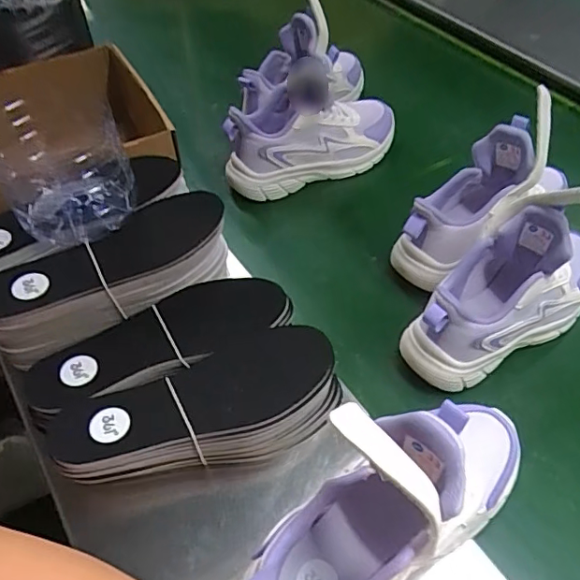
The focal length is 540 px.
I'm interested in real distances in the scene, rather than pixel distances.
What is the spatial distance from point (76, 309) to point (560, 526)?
414mm

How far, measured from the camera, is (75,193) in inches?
18.16

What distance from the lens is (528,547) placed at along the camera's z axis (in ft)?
1.275

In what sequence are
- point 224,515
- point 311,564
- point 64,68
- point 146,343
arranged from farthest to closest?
point 64,68 → point 146,343 → point 224,515 → point 311,564

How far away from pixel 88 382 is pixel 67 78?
339 mm

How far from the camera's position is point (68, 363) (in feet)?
1.368

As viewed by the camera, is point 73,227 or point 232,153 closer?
point 73,227

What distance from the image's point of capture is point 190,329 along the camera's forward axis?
436 mm

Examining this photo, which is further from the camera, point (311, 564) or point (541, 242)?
point (541, 242)

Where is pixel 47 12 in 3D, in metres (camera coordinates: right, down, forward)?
(-0.272, -0.311, 0.624)

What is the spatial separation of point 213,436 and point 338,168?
38.5cm

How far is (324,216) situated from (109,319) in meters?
0.293

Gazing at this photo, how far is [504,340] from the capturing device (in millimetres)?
450

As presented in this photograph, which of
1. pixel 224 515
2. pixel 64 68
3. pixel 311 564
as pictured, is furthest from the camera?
pixel 64 68

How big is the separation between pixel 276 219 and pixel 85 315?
273 mm

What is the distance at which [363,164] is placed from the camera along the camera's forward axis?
65.9 centimetres

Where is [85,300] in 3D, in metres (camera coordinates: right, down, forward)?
(-0.161, 0.009, 0.431)

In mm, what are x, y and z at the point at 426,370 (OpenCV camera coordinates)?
(121, 72, 471)

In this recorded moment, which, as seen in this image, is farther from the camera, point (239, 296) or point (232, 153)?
point (232, 153)

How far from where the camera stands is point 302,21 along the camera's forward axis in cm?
63.6

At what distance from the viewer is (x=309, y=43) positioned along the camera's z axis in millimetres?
635

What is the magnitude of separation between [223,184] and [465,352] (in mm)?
348

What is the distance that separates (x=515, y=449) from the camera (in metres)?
0.369
